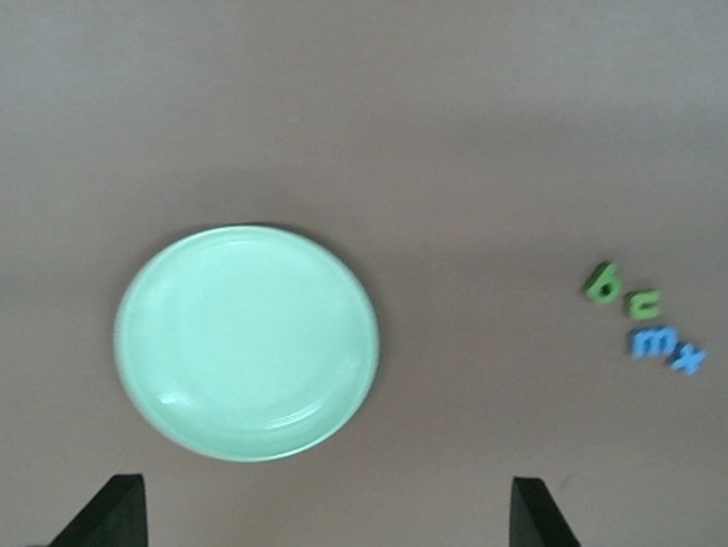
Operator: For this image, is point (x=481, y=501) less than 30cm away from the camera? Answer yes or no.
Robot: No
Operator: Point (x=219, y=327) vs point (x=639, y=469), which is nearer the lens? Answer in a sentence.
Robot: Of point (x=219, y=327) and point (x=639, y=469), the shallower in depth is point (x=219, y=327).
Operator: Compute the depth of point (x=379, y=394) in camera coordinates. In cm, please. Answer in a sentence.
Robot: From the lens, point (x=379, y=394) is about 53.3cm away.
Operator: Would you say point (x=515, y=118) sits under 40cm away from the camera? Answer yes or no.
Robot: No
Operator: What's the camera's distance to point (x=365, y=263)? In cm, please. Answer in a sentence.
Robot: The depth of point (x=365, y=263) is 49.8cm.
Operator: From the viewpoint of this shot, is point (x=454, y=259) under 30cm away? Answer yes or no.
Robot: No
